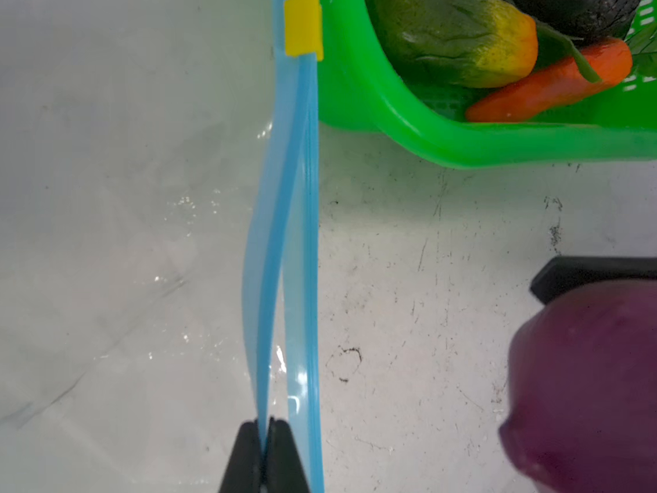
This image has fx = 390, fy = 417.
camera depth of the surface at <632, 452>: 9.7 cm
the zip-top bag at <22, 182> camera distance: 15.1 cm
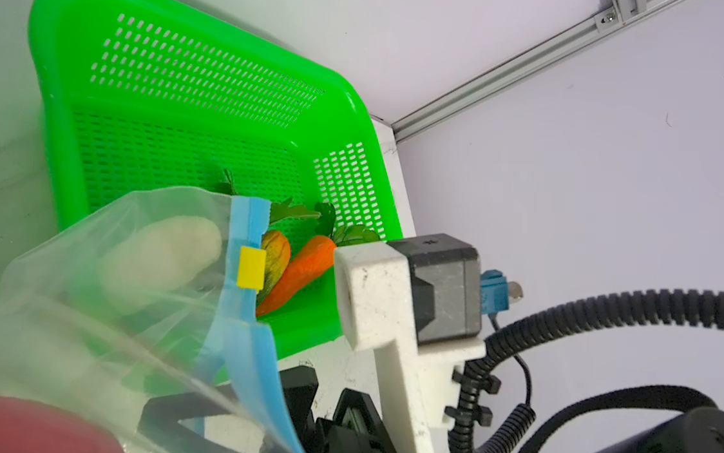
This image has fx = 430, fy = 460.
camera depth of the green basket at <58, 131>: 22.6 cm
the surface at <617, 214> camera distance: 69.8 cm
